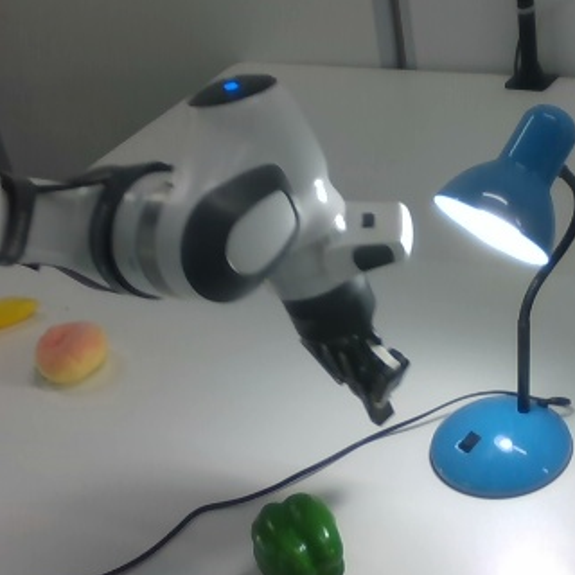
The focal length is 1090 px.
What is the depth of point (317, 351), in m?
0.997
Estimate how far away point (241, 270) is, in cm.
77.0
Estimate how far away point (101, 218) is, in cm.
79.5
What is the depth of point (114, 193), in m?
0.799
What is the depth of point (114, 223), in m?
0.787
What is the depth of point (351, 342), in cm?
92.9
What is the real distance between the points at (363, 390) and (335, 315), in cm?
10.6
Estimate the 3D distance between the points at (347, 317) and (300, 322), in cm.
4.0
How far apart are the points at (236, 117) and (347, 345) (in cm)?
24.3
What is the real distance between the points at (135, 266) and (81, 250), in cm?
5.3
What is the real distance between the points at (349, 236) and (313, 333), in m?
0.098
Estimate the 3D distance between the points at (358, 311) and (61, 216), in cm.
25.1
